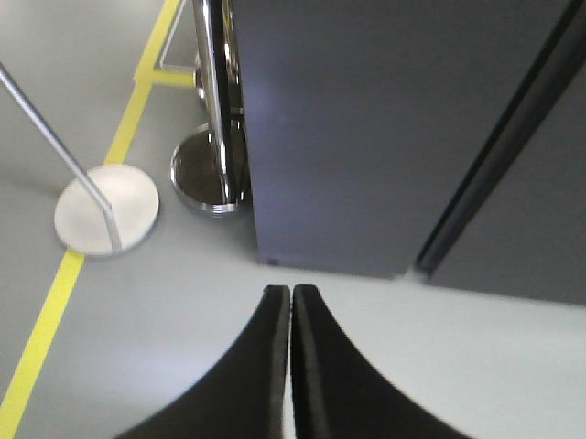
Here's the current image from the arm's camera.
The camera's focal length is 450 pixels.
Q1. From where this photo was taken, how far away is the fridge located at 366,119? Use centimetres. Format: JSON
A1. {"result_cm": 67.2}

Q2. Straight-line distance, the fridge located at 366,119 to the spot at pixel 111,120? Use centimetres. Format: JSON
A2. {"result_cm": 103.0}

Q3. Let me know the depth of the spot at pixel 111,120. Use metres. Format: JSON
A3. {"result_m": 1.429}

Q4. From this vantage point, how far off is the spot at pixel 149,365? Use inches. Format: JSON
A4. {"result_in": 41.6}

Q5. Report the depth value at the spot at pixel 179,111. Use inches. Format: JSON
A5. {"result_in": 57.7}

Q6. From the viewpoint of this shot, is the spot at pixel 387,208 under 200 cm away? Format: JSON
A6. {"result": true}

